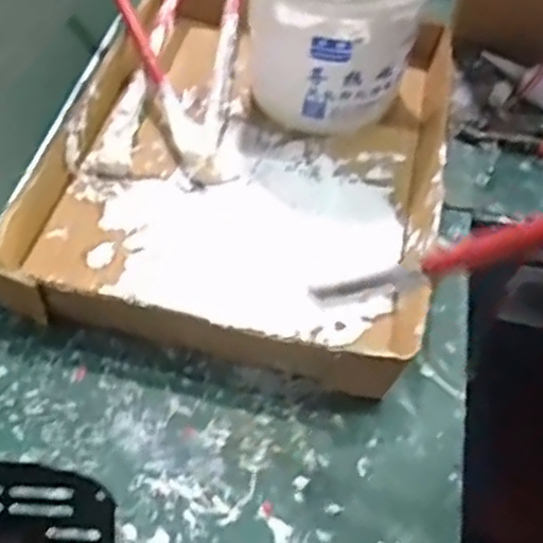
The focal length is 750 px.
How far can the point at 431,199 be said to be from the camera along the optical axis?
45.1 centimetres

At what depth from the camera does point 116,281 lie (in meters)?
0.431

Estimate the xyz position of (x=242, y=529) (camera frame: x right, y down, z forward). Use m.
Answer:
(-0.014, 0.118, 0.352)

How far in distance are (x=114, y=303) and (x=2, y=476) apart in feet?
0.416

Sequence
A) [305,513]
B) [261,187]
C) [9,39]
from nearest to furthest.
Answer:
[305,513] → [261,187] → [9,39]

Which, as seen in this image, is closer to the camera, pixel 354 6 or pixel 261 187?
pixel 354 6

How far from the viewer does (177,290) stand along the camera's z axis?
436 millimetres

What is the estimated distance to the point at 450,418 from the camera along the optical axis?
0.398 m

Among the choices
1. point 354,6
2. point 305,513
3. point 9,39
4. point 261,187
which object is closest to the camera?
point 305,513

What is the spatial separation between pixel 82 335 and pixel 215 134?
0.172 m

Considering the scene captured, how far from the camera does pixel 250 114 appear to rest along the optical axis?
1.755ft

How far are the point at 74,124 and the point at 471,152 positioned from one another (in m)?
0.266

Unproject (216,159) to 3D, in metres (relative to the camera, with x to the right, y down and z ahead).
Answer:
(-0.036, -0.074, 0.489)

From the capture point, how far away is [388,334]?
0.406 metres

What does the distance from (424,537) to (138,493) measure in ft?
0.435

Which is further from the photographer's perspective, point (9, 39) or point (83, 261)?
point (9, 39)

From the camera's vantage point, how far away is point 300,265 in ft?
1.458

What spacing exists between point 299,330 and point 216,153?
0.467ft

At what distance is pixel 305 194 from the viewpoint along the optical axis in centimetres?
47.9

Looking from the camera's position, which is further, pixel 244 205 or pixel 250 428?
pixel 244 205

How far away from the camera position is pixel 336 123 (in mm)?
513

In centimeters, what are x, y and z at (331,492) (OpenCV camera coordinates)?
(2.7, 10.3, 36.4)

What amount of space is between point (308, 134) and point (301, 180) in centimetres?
4.8
